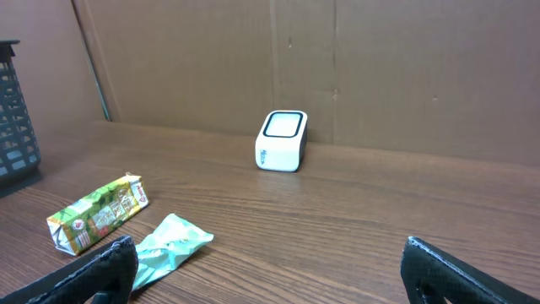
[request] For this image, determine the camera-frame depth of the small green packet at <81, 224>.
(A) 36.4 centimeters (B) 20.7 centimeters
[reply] (A) 36.4 centimeters
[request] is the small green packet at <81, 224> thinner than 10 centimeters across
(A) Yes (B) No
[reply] (A) Yes
